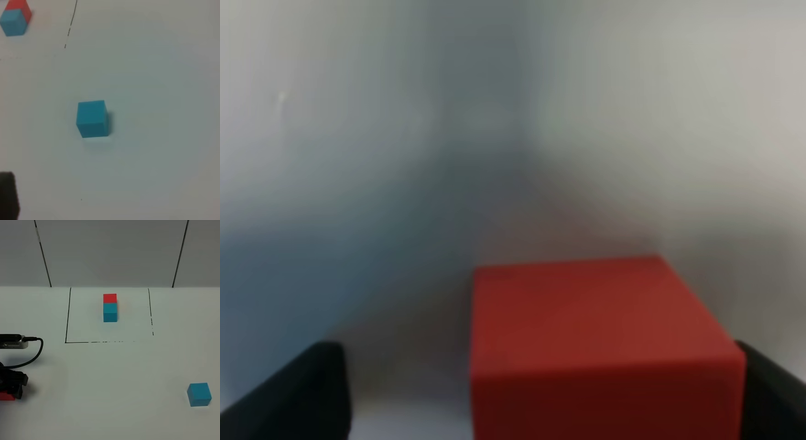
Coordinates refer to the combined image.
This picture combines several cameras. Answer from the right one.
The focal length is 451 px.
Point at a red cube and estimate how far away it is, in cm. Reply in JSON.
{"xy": [595, 340], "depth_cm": 7.6}
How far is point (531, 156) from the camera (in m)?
0.095
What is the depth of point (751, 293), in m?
0.108
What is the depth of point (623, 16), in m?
0.088
